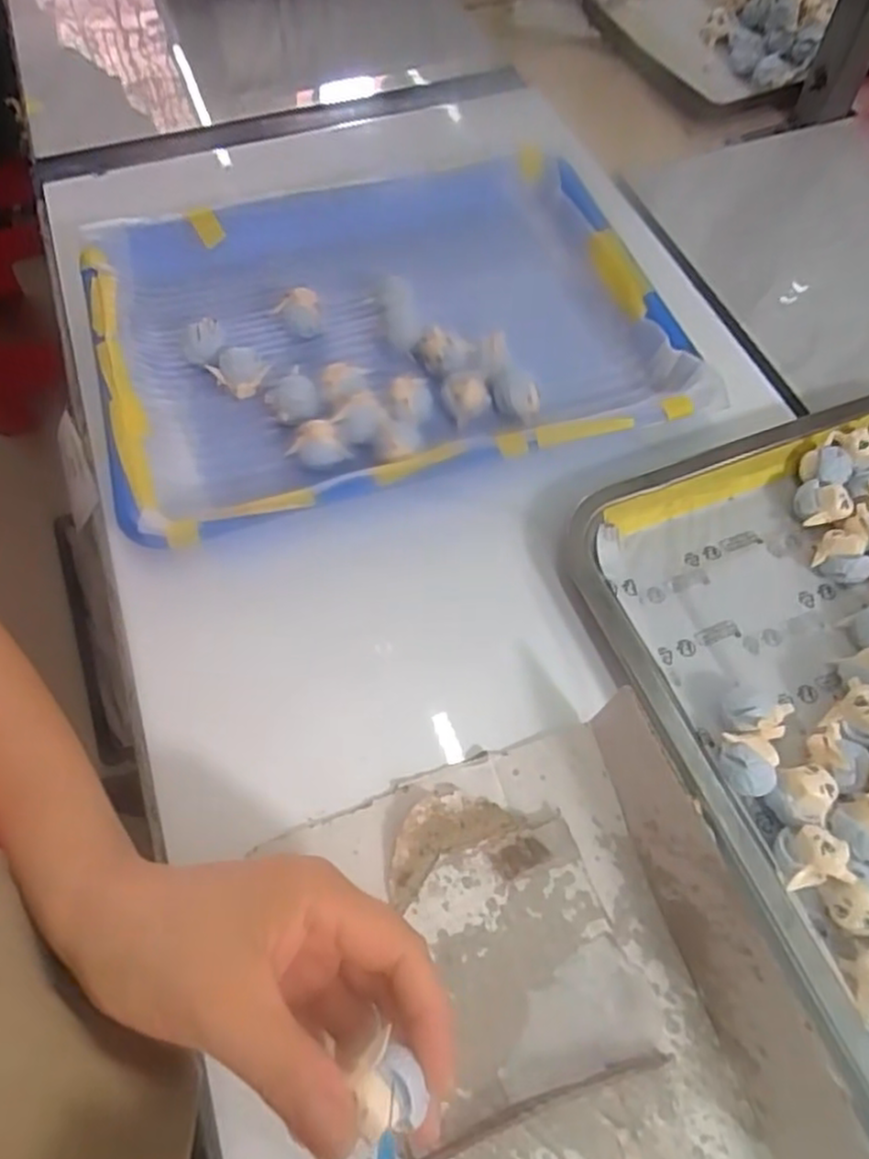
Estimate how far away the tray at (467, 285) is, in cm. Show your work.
Edge pixels: (111, 483), (714, 374)
Real size: about 37.7 cm
Apparent size = sqrt((714 - 111)^2 + (483 - 374)^2) = 613 px
Focal length: about 720 px
Distance = focal length * real size / apparent size = 720 * 37.7 / 613 = 44.3 cm
